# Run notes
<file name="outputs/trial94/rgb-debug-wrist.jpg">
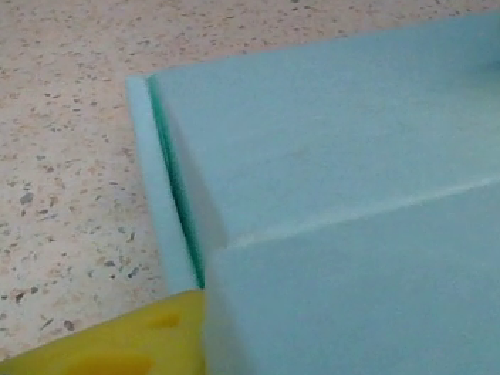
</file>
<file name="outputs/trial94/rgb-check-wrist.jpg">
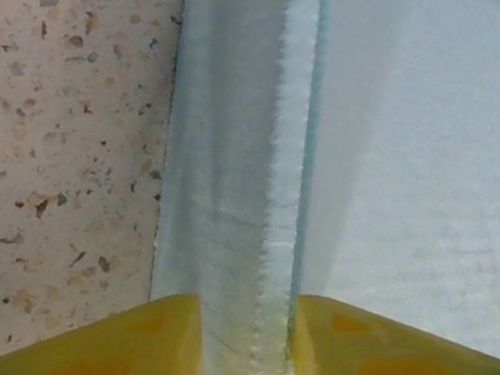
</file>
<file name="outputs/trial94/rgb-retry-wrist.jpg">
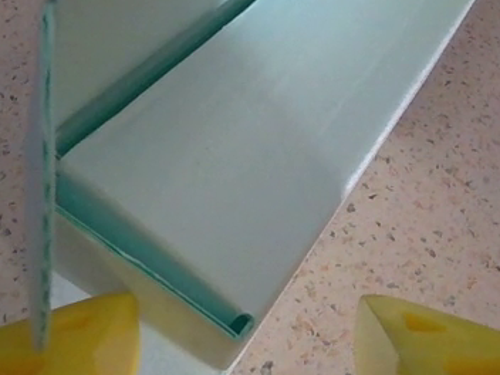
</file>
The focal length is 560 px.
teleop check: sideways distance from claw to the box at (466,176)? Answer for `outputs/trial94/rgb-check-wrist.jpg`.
Just about 5.0 cm right.
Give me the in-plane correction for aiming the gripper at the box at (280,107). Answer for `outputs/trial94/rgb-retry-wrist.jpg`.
Slide 0.6 cm right and 2.8 cm up.
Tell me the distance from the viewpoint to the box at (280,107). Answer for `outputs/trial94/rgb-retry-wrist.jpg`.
It's 10.3 cm away.
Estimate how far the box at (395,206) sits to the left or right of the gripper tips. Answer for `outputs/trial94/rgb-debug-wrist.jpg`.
Best guess: 2.1 cm right.
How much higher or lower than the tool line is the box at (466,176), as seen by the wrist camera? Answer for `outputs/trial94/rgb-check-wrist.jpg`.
Approximately 0.4 cm up.
